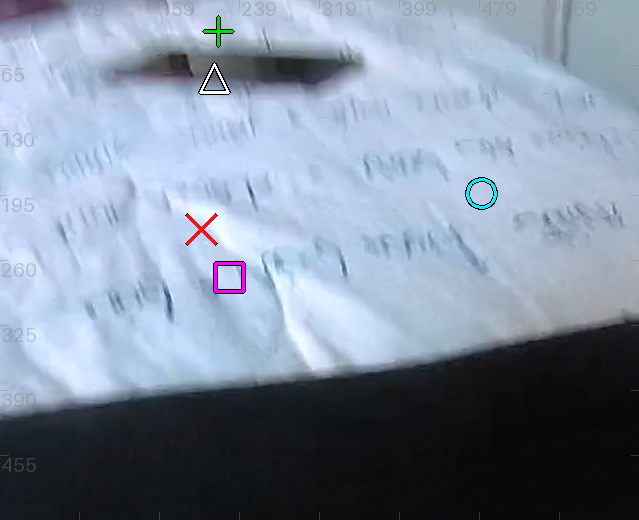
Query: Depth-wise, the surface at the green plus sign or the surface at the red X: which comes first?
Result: surface at the red X
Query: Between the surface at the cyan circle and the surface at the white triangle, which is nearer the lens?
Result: surface at the cyan circle
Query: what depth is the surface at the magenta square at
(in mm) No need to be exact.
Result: 233
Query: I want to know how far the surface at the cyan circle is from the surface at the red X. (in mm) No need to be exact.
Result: 105
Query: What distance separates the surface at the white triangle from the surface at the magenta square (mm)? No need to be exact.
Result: 223
